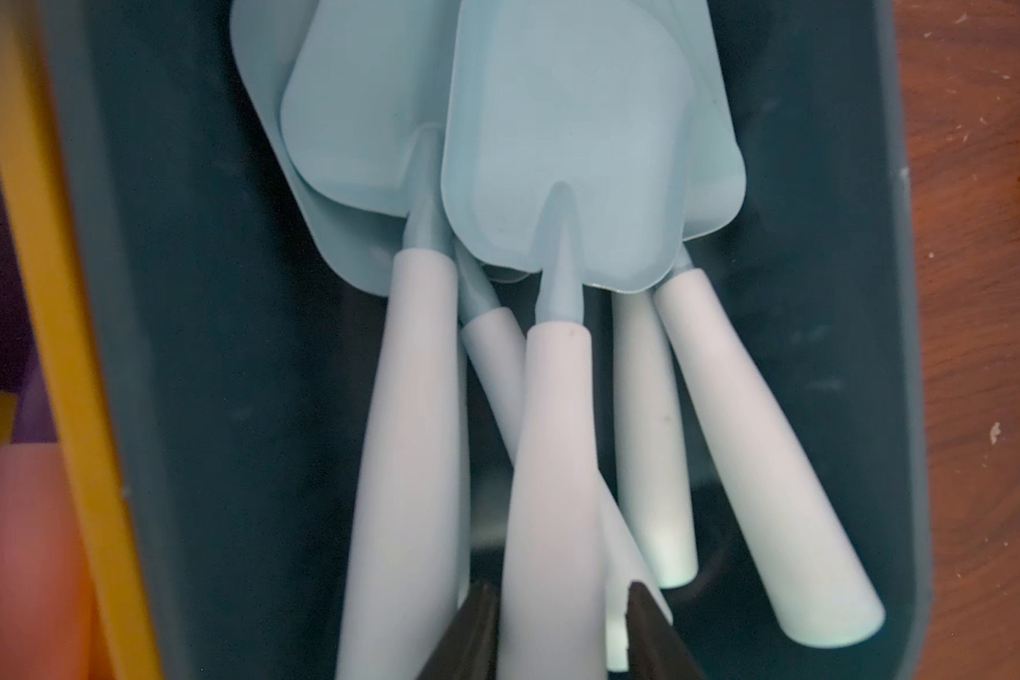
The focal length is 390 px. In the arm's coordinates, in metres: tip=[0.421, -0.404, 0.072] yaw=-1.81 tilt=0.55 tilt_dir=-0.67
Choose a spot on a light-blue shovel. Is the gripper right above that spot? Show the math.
Light-blue shovel: pixel (576, 171)
Where the gripper would land: (554, 574)
Offset right in the picture ≈ 0.011 m
Offset up in the picture ≈ 0.103 m
Picture right, in the arm's axes = (cos(yaw), sin(yaw)) = (cos(-1.81), sin(-1.81)) = (-0.237, -0.972)
Picture up, in the arm's axes = (-sin(yaw), cos(yaw)) = (0.972, -0.237)
Move = offset right × picture right + offset up × picture up = 0.011 × (-0.237, -0.972) + 0.103 × (0.972, -0.237) = (0.098, -0.035) m
Goal = tip + move = (0.421, -0.404) + (0.098, -0.035) = (0.519, -0.439) m
Length of the move = √(0.098² + (-0.035)²) = 0.104 m
Lined up (within 0.02 m)? 0.104 ≥ 0.02, so no
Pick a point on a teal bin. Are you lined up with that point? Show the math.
Teal bin: pixel (179, 293)
Where the gripper would land: (554, 574)
Offset right in the picture ≈ -0.074 m
Offset up in the picture ≈ 0.061 m
Picture right, in the arm's axes = (cos(yaw), sin(yaw)) = (cos(-1.81), sin(-1.81)) = (-0.237, -0.972)
Picture up, in the arm's axes = (-sin(yaw), cos(yaw)) = (0.972, -0.237)
Move = offset right × picture right + offset up × picture up = -0.074 × (-0.237, -0.972) + 0.061 × (0.972, -0.237) = (0.077, 0.057) m
Goal = tip + move = (0.421, -0.404) + (0.077, 0.057) = (0.498, -0.347) m
Length of the move = √(0.077² + 0.057²) = 0.096 m
Lined up (within 0.02 m)? 0.096 ≥ 0.02, so no
